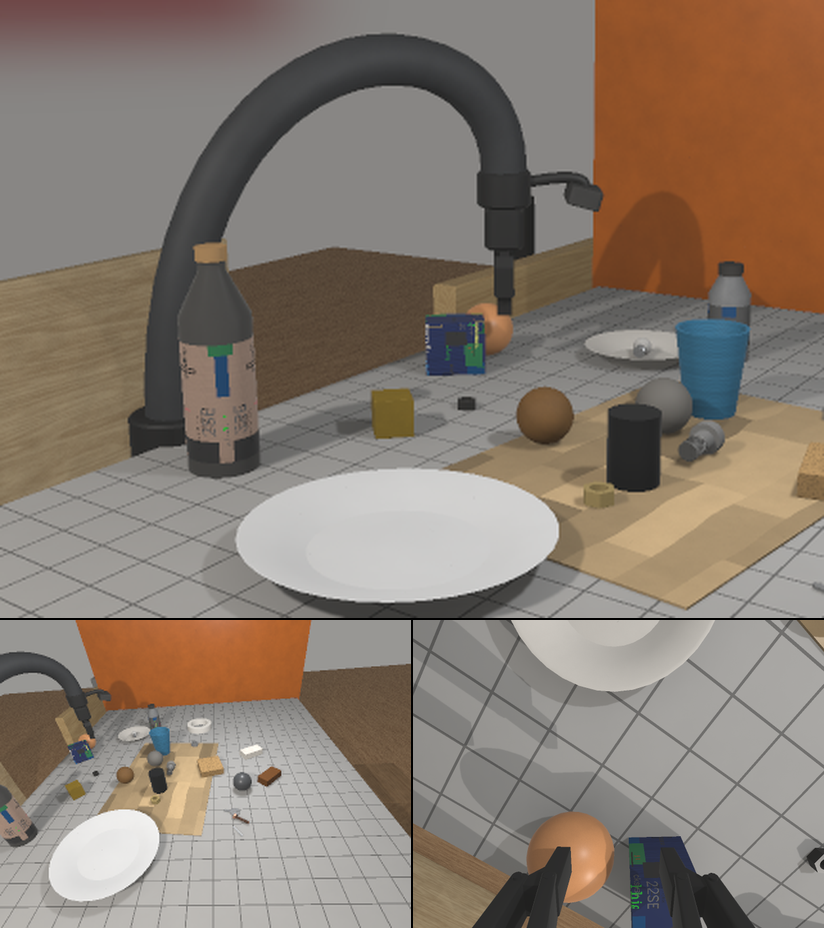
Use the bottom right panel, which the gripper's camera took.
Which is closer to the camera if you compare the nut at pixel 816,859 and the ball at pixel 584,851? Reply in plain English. Of the two, the nut at pixel 816,859 and the ball at pixel 584,851, the one nearest the camera is the ball.
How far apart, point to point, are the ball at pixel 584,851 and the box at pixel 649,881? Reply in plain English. Straight-line distance, the ball at pixel 584,851 to the box at pixel 649,881: 5.0 cm.
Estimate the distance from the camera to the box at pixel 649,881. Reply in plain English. The image puts the box at pixel 649,881 at a depth of 16.5 cm.
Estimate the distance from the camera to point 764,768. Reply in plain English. Point 764,768 sits 20.0 cm from the camera.
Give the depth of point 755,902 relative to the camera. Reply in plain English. The distance between the lens and point 755,902 is 23.8 cm.
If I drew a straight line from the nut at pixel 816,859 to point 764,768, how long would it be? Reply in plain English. The vector from the nut at pixel 816,859 to point 764,768 has a length of 9.7 cm.
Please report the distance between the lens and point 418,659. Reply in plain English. The depth of point 418,659 is 18.1 cm.
